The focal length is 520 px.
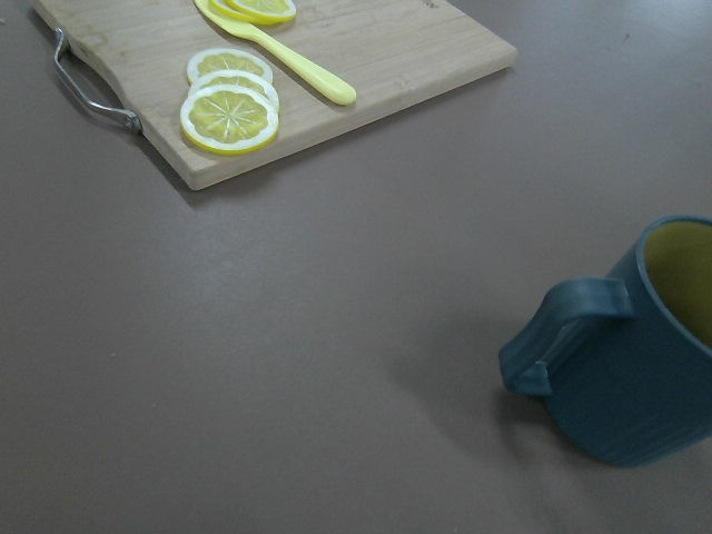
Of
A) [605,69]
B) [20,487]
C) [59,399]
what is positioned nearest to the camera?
[20,487]

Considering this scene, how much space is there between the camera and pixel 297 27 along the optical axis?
414mm

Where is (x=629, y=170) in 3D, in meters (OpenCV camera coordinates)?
(0.216, -0.079, 0.410)

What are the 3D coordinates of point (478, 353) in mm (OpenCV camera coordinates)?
(65, 45, 277)

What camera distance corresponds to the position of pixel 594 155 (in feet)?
1.361

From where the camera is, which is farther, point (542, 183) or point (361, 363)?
point (542, 183)

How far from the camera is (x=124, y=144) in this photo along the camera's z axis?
0.322 m

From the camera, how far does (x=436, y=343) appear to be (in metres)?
0.276

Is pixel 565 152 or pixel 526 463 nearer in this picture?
pixel 526 463

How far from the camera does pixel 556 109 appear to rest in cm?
44.5

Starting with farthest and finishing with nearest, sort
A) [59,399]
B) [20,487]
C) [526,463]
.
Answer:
[526,463] > [59,399] > [20,487]

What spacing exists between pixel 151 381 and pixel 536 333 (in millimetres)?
174

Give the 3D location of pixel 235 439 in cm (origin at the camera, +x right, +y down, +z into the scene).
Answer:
(-5.3, 7.4, 22.5)

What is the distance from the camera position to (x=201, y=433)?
224 mm

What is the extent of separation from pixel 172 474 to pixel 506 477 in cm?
14.7

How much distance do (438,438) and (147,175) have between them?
0.223 meters

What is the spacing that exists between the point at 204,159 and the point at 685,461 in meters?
0.306

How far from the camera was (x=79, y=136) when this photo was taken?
0.319 metres

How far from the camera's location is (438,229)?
1.078 ft

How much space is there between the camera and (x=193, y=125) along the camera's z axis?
30.8cm

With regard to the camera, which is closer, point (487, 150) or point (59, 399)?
point (59, 399)

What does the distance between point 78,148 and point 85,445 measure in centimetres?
18.6

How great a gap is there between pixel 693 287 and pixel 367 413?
0.554 ft
